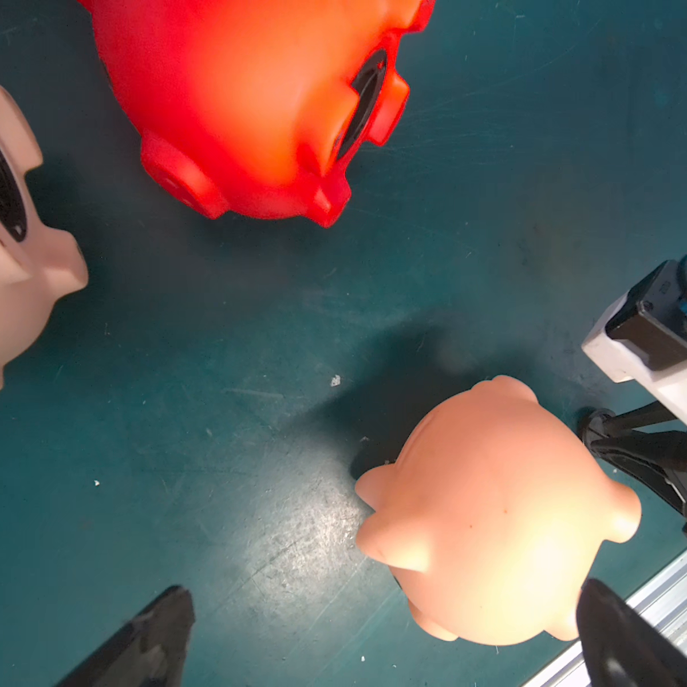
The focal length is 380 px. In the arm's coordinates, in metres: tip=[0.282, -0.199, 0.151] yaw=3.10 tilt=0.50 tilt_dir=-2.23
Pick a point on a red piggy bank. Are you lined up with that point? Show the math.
Red piggy bank: at (256, 89)
Where the gripper would land: (312, 430)
Error right in the image ≈ -0.027 m
Error up in the image ≈ 0.125 m
Image right, in the arm's axes = (cos(yaw), sin(yaw)) = (cos(3.10), sin(3.10)) = (-0.999, 0.042)
Image up, in the arm's axes = (-sin(yaw), cos(yaw)) = (-0.042, -0.999)
Move = error right × image right + error up × image up = -0.027 × (-0.999, 0.042) + 0.125 × (-0.042, -0.999) = (0.022, -0.126) m
Target = tip + move = (0.282, -0.199) + (0.022, -0.126) = (0.304, -0.325) m
Length of the move = √(0.022² + (-0.126)²) = 0.128 m
Lined up (within 0.02 m)? 0.128 ≥ 0.02, so no
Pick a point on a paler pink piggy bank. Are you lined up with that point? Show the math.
Paler pink piggy bank: at (496, 502)
Where the gripper would land: (312, 430)
Error right in the image ≈ 0.057 m
Error up in the image ≈ -0.006 m
Image right, in the arm's axes = (cos(yaw), sin(yaw)) = (cos(3.10), sin(3.10)) = (-0.999, 0.042)
Image up, in the arm's axes = (-sin(yaw), cos(yaw)) = (-0.042, -0.999)
Move = error right × image right + error up × image up = 0.057 × (-0.999, 0.042) + (-0.006) × (-0.042, -0.999) = (-0.057, 0.008) m
Target = tip + move = (0.282, -0.199) + (-0.057, 0.008) = (0.225, -0.191) m
Length of the move = √((-0.057)² + 0.008²) = 0.058 m
Lined up (within 0.02 m)? 0.058 ≥ 0.02, so no
